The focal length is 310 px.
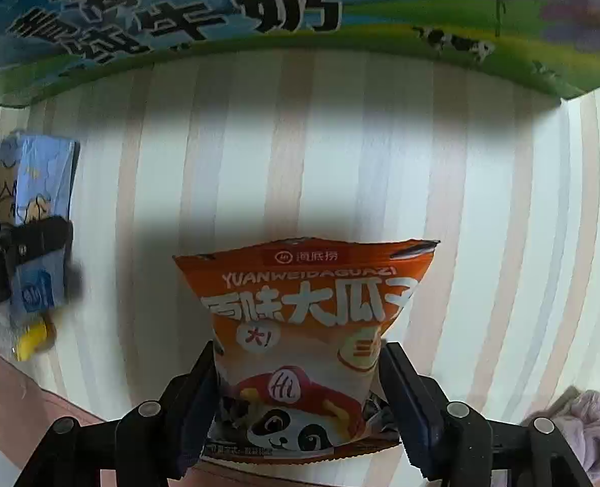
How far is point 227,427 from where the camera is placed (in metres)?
0.080

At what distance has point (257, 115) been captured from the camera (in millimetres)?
109

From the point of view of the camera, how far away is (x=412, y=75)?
0.098m

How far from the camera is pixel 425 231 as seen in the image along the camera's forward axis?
0.344 feet

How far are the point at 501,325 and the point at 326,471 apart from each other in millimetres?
106

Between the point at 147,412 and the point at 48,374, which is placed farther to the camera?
the point at 48,374

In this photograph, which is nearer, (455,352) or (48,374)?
(455,352)

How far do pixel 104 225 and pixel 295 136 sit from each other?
0.311 feet

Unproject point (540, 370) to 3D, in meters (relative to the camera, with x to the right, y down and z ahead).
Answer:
(0.110, 0.055, 0.101)

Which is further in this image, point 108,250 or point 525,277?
point 108,250

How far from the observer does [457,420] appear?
0.060m

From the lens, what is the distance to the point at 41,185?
114 millimetres

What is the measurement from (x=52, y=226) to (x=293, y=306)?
126 millimetres

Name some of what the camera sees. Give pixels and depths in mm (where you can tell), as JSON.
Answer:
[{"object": "striped table", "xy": [533, 228], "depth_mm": 98}, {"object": "snack bag", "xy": [305, 354], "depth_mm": 77}, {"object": "milk carton box", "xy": [255, 1]}]

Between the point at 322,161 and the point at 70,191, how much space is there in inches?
4.94

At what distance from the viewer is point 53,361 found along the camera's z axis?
0.471 feet

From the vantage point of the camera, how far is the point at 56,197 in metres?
0.120

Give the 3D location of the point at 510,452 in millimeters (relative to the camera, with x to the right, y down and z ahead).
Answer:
(52, 49, 50)
